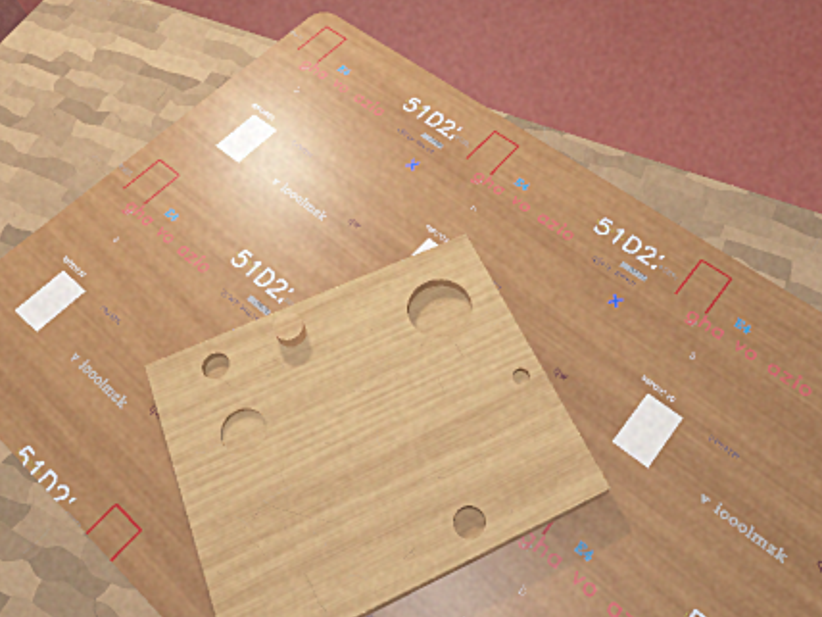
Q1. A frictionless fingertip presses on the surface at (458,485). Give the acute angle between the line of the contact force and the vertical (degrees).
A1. 0

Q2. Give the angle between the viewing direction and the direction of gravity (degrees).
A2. 27

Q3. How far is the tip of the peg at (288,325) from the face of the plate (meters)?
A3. 0.01

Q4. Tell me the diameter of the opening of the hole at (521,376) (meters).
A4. 0.01

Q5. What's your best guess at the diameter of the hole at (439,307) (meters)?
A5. 0.04

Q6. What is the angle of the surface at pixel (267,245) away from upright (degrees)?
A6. 90

